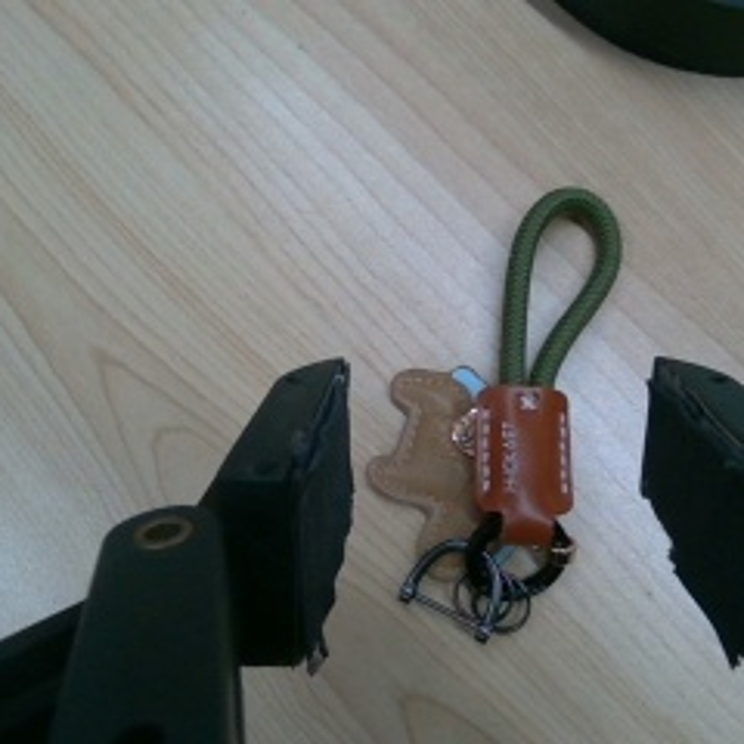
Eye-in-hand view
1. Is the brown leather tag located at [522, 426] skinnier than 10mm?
Nope.
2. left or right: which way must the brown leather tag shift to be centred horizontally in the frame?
Left.
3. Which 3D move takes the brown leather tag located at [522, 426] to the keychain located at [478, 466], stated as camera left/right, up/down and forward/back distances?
Left 11mm, down 10mm, back 0mm.
